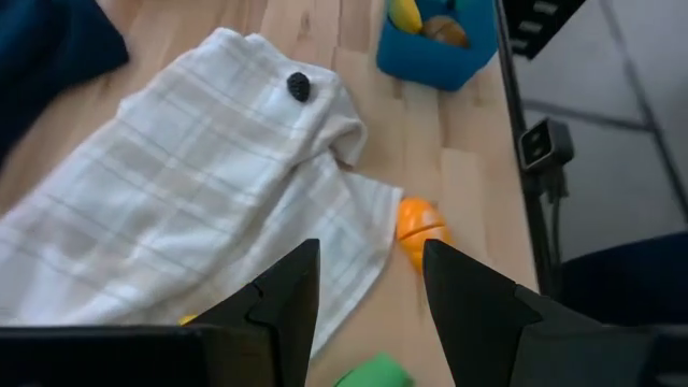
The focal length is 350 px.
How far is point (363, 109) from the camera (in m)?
0.39
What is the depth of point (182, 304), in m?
0.26
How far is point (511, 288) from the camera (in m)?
0.07
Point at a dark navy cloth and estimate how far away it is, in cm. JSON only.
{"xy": [62, 46], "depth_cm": 31.9}
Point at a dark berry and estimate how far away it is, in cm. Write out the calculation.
Location: (297, 81)
Edge pixels: (298, 72), (298, 100)
Apparent size = 100 − 72 = 28 px
Actual size ≈ 2.7 cm
Distance from the camera = focal length × actual size / apparent size = 350 × 2.7 / 28 = 33.8 cm
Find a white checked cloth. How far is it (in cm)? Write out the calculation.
Location: (201, 184)
Edge pixels: (53, 171), (397, 203)
Apparent size = √((397 − 53)² + (203 − 171)²) = 345 px
Actual size ≈ 28.6 cm
Distance from the camera = focal length × actual size / apparent size = 350 × 28.6 / 345 = 29.0 cm
